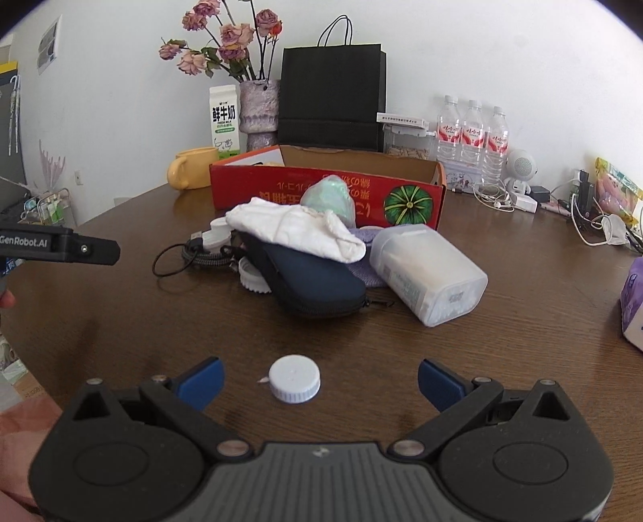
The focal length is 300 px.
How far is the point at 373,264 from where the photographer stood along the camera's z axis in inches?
9.38

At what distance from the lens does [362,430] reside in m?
0.145

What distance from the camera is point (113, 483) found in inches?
1.44

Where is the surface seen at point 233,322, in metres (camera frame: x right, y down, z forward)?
(-0.066, 0.025, 0.215)

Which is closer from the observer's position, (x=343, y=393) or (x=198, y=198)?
(x=343, y=393)

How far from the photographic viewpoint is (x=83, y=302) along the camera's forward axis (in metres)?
0.226

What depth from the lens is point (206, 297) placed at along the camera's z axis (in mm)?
240

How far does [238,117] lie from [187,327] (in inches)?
25.71

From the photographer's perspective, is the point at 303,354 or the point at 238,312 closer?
the point at 303,354

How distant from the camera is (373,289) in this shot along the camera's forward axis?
0.251 meters

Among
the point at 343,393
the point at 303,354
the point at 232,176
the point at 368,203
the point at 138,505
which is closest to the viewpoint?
the point at 138,505

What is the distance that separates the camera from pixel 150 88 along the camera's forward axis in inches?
31.34

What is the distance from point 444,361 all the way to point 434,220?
0.652ft

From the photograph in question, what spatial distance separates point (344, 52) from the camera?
0.524m

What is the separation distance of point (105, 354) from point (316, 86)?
68.4 centimetres

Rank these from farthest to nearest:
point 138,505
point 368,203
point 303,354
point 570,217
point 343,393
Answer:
point 570,217 > point 368,203 > point 303,354 > point 343,393 > point 138,505

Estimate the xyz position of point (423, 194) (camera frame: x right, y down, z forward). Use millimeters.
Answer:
(116, -108, 316)

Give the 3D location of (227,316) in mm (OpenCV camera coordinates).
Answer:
(-72, 21, 221)

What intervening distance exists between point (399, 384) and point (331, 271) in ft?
0.299

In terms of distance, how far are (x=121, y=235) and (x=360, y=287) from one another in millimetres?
359

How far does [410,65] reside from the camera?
0.571m

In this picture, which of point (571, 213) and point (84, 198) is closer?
point (571, 213)

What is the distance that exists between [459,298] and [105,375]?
10.24 inches
